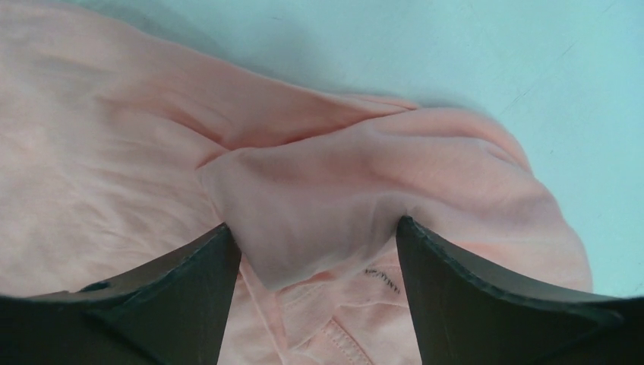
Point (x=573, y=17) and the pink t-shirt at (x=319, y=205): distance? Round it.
~21 centimeters.

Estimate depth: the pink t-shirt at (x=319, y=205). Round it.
~14 centimeters.

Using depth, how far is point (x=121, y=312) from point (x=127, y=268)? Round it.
~12 centimeters.

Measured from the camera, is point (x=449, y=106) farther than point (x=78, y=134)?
Yes.

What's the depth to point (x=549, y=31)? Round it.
~21 centimeters.

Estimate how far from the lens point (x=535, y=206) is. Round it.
~17 centimeters.

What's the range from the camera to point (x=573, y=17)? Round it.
~21 centimeters.

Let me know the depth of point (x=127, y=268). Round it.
~16 centimeters.

